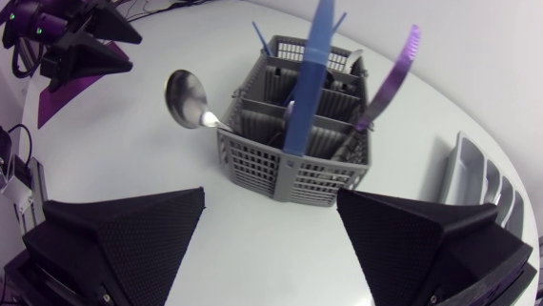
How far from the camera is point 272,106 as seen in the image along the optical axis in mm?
233

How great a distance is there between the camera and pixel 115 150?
1.029ft

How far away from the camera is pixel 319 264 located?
0.793 feet

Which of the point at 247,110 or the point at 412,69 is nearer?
the point at 247,110

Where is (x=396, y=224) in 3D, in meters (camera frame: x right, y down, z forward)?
(0.043, 0.025, 0.063)

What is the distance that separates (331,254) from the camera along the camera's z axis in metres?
0.250

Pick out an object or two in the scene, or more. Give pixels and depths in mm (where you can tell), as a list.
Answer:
- spoon (184,99)
- grey drawer organizer (474,181)
- basket (286,179): 228 mm

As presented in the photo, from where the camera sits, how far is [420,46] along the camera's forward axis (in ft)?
1.495

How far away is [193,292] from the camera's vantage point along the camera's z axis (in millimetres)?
212

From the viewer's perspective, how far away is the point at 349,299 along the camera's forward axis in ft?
0.701

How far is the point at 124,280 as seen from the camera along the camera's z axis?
0.045 metres

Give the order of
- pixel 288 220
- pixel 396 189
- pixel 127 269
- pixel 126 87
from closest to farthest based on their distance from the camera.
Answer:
pixel 127 269 < pixel 288 220 < pixel 396 189 < pixel 126 87

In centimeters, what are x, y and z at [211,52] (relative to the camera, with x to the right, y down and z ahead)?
(-15.4, -25.0, 48.9)

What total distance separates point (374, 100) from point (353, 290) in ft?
0.750

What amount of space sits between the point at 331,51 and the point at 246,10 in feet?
1.794

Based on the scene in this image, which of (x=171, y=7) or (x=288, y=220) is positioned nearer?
(x=288, y=220)

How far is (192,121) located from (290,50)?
0.212 meters

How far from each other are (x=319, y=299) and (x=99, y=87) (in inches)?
24.99
